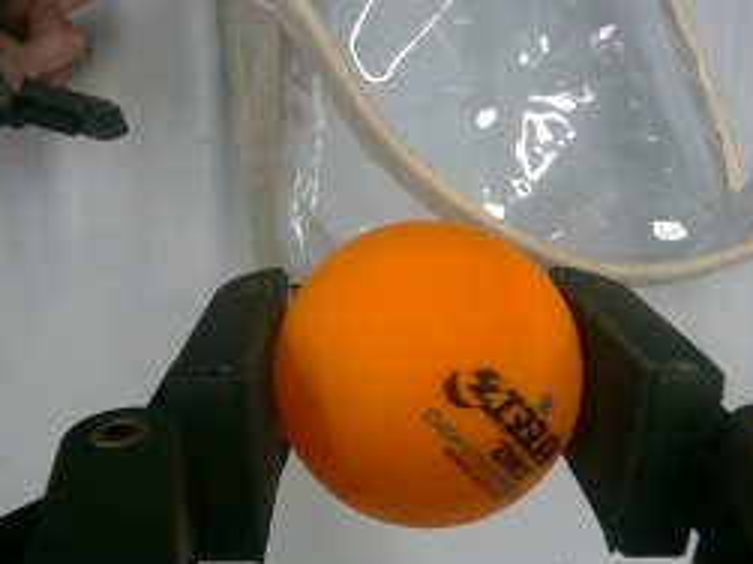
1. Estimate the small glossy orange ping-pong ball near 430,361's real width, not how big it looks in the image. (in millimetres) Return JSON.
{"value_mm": 42}
